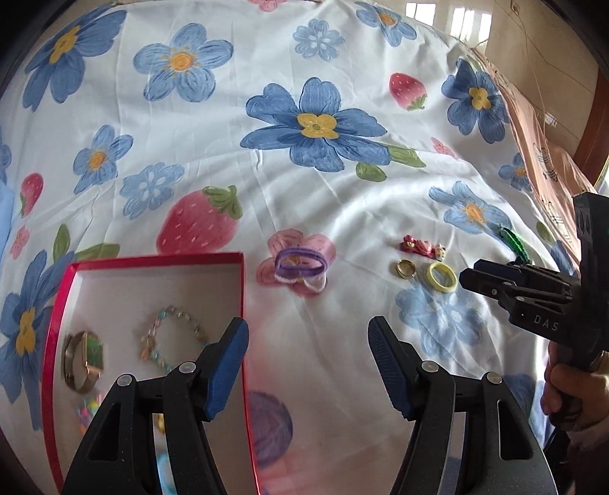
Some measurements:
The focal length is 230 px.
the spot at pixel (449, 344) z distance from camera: 7 inches
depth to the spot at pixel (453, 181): 14 inches
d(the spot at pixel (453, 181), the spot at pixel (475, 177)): 5 inches
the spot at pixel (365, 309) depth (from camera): 8 inches
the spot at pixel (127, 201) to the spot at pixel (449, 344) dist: 18 inches
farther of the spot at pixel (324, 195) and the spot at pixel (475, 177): The spot at pixel (475, 177)
